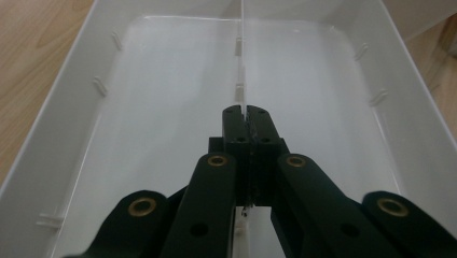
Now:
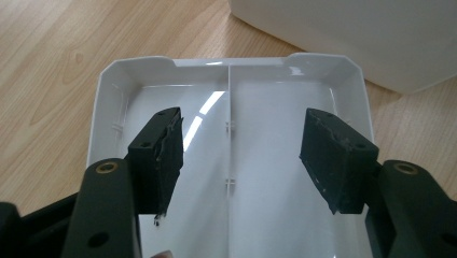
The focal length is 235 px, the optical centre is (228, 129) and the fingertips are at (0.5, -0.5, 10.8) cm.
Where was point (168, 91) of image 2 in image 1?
[168, 25]
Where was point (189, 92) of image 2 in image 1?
[190, 28]
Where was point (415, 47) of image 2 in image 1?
out of view
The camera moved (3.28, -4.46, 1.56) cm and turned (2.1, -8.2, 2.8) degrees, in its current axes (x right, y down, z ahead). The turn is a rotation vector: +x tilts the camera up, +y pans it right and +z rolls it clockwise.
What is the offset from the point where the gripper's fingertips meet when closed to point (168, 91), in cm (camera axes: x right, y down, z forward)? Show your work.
Match in image 1: (168, 25)
Lens distortion: small
Corrected for the turn = (168, 25) rotated by (-2.1, 8.2, -2.8) degrees = (199, 40)
Parallax in y = 40 - 91 = -51 px
Pixels from centre = 40 - 129 = -89 px
Depth = (focal length · move down - pixels from centre · move ahead) / parallax = (235 · (-4.46) - (-89) · 1.56) / (-51) = (-1048.1 - (-138.84)) / (-51) = -909.26 / (-51) = 17.8 cm
Right of the camera = (x - centre x) · depth / focal length = (168 - 228) · 17.8 / 235 = -4.5 cm
Down from the camera = (y - centre y) · depth / focal length = (91 - 129) · 17.8 / 235 = -2.9 cm
Offset = (right, down, depth) - fingertips = (-4.5, -2.9, 17.8) - (0.5, -0.5, 10.8) = (-5.0, -2.4, 7.0) cm
If I closed now, would that point be between the fingertips? no
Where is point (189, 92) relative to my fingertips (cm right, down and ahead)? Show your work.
Match in image 1: (190, 28)
Lens distortion: small
Corrected for the turn = (190, 28) rotated by (-2.1, 8.2, -2.8) degrees = (220, 40)
Parallax in y = 40 - 92 = -52 px
Pixels from centre = 40 - 129 = -89 px
Depth = (focal length · move down - pixels from centre · move ahead) / parallax = (235 · (-4.46) - (-89) · 1.56) / (-52) = (-1048.1 - (-138.84)) / (-52) = -909.26 / (-52) = 17.5 cm
Right of the camera = (x - centre x) · depth / focal length = (189 - 228) · 17.5 / 235 = -2.9 cm
Down from the camera = (y - centre y) · depth / focal length = (92 - 129) · 17.5 / 235 = -2.8 cm
Offset = (right, down, depth) - fingertips = (-2.9, -2.8, 17.5) - (0.5, -0.5, 10.8) = (-3.4, -2.3, 6.7) cm
If I closed now, would that point be between the fingertips? no
